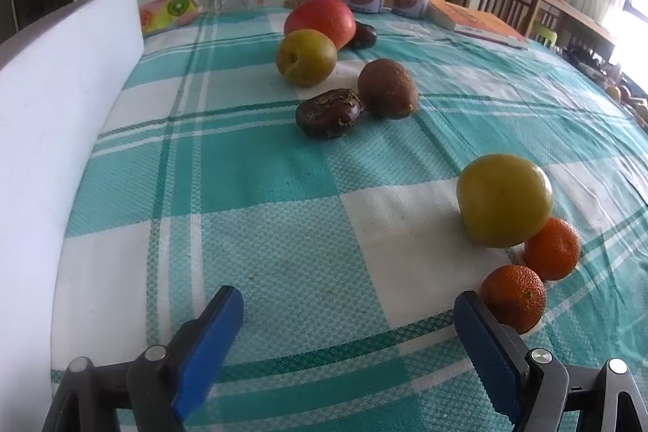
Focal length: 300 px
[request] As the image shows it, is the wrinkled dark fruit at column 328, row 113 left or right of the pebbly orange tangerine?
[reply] Left
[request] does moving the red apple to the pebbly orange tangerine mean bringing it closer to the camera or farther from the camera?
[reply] Closer
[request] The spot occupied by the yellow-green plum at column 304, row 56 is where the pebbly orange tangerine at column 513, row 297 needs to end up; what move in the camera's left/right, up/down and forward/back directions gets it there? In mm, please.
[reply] 99 mm to the left / 151 mm up / 99 mm forward
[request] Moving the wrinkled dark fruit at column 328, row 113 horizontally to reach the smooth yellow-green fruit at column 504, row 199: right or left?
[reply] Right
